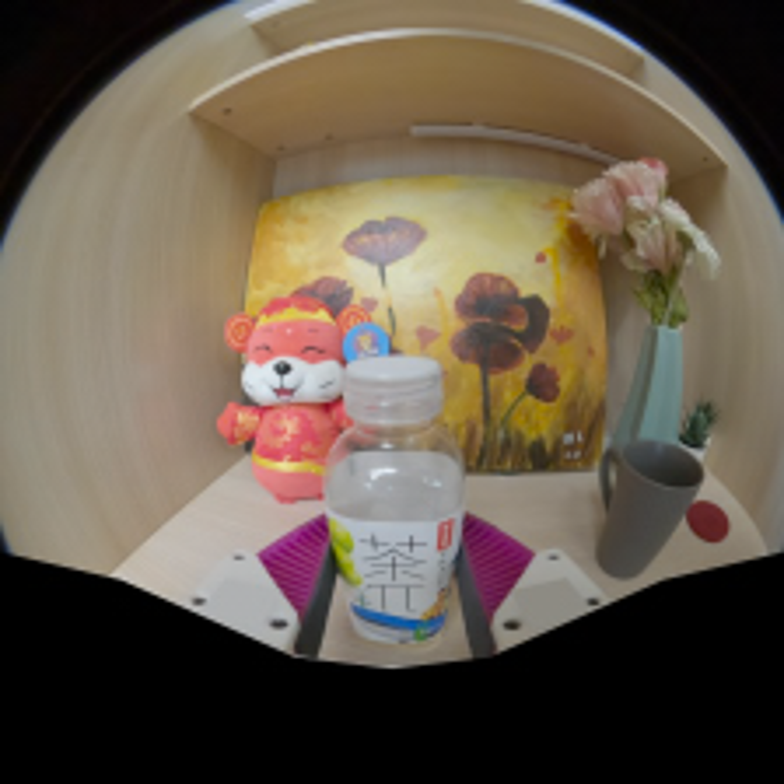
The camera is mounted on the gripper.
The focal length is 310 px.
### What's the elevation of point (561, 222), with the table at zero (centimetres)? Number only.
33.2

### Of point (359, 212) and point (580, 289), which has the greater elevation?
point (359, 212)

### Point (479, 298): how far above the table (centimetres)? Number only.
21.5

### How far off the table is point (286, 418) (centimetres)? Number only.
10.3

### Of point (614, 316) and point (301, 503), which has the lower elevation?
point (301, 503)

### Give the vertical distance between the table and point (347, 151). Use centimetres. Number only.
48.3

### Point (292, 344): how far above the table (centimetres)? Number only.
17.4

